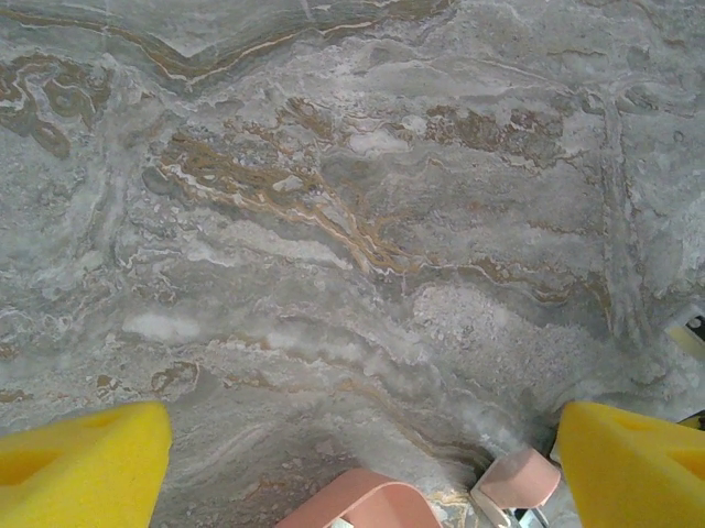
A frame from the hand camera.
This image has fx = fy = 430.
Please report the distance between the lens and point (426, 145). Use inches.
10.8
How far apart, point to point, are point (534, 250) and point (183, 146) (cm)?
23.1
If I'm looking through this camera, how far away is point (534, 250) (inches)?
11.7
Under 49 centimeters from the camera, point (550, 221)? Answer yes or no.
yes
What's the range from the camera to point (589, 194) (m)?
0.325
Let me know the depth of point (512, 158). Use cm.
30.1
